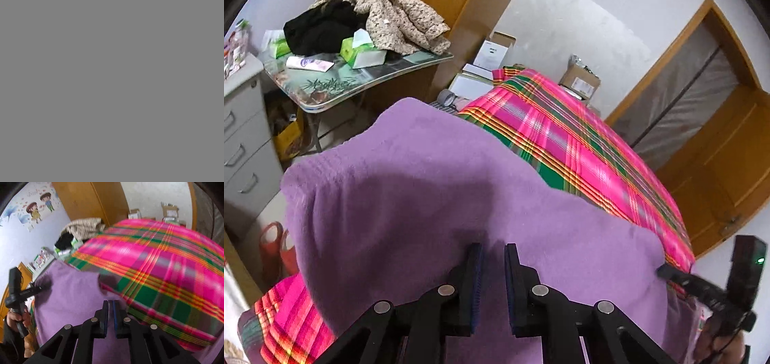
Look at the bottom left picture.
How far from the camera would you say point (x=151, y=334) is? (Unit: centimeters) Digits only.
5.6

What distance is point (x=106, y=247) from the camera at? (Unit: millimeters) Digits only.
295

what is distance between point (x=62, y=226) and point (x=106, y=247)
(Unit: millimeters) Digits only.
1385

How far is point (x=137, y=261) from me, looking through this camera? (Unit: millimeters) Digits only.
207

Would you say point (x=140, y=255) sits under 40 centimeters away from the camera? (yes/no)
yes

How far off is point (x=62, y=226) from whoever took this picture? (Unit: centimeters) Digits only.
108.4

